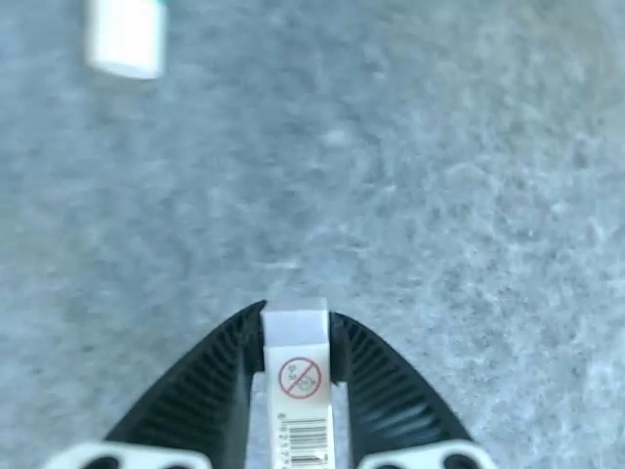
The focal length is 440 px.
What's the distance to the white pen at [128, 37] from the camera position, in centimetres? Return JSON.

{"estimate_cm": 13.2}

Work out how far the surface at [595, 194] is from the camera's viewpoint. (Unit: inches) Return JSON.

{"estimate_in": 6.6}

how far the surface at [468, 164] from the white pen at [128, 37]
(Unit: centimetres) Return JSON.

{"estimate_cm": 12.0}

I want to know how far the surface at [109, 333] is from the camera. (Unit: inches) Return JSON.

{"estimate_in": 6.2}

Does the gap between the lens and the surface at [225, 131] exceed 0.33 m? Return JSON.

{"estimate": false}

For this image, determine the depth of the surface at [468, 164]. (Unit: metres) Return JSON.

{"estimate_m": 0.162}

